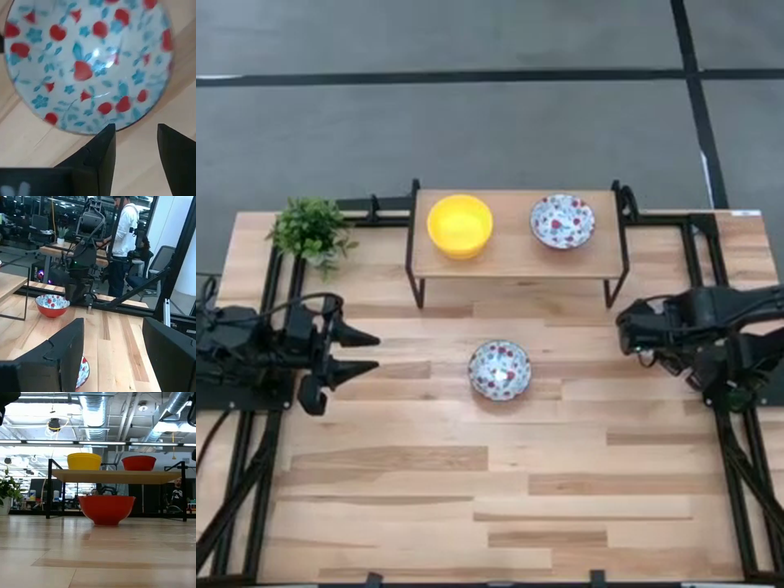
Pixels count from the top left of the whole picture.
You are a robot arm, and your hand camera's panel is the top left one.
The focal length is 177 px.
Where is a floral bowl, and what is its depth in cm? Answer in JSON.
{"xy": [87, 61], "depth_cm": 16.6}
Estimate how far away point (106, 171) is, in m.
0.072
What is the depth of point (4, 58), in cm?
19.1
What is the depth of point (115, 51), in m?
0.162
